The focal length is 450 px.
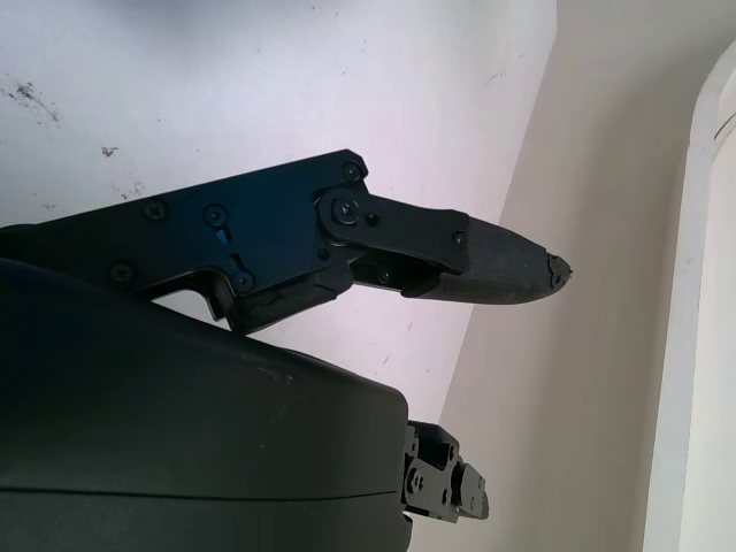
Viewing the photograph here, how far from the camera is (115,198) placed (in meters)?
0.16

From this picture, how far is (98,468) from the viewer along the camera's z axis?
5.0 cm

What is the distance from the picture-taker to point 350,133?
0.26 m
